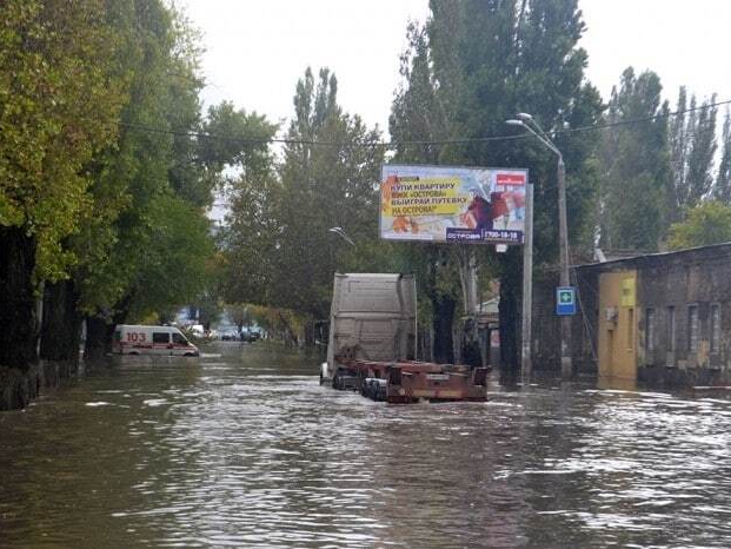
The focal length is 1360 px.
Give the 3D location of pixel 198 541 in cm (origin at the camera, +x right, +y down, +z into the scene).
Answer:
(-130, 208, 1059)

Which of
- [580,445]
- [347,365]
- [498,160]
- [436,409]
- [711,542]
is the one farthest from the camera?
[498,160]

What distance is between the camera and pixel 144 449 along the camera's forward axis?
1878cm

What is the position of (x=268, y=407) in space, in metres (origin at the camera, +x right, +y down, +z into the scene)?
(-2.09, 2.87, 29.40)

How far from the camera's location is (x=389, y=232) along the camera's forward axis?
49.9 meters

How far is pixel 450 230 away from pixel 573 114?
8844 mm

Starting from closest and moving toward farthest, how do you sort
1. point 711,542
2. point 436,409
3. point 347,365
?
1. point 711,542
2. point 436,409
3. point 347,365

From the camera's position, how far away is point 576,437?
2144 cm

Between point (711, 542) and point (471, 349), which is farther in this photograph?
point (471, 349)

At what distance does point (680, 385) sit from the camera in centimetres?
4735

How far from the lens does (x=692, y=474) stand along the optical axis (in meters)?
16.0

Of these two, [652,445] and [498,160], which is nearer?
[652,445]

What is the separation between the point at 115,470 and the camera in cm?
1596

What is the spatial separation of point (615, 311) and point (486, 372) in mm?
24831

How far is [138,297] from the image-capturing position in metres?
66.9

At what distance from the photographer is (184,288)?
63.4 m

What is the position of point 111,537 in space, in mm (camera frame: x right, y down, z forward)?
(-2009, 2079, 10744)

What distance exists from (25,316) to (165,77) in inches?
612

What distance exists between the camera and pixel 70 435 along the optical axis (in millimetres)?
21476

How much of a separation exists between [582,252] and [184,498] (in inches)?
2343

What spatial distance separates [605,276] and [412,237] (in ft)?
37.1

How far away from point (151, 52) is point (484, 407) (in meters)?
15.4

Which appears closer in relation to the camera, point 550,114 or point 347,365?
point 347,365
